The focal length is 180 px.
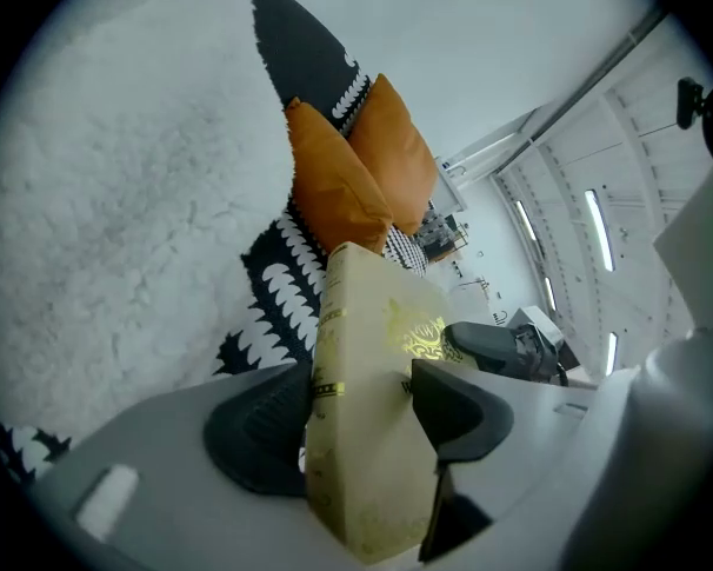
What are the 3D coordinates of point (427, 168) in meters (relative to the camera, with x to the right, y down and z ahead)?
(0.266, -0.434, 0.561)

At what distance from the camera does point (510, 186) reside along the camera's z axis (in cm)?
341.9

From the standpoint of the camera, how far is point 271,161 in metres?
0.08

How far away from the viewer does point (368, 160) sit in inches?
15.02

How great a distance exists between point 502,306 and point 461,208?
17.696 feet

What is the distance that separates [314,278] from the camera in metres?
0.27

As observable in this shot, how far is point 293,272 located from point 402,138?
1.589 feet

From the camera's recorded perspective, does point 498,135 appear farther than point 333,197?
Yes

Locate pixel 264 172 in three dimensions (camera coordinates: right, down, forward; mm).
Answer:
(-47, -57, 75)

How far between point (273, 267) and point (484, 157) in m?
3.85

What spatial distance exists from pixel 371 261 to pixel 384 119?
465 mm

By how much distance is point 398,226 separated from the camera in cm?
67.9

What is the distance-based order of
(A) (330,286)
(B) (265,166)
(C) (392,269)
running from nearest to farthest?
(B) (265,166) → (A) (330,286) → (C) (392,269)

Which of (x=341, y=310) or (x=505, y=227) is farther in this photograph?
(x=505, y=227)

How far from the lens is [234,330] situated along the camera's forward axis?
15.4 cm

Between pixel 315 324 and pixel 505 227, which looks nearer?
pixel 315 324

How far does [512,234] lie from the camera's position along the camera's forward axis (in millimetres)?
4060

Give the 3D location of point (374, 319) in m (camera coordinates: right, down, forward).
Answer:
(0.011, 0.020, 0.103)

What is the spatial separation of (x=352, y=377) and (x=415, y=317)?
2.40 inches

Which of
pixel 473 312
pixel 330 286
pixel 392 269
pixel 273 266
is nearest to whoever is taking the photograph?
pixel 330 286

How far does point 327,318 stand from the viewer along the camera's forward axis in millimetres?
98

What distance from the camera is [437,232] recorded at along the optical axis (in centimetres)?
91.7

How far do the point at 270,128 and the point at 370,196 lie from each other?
15.5cm
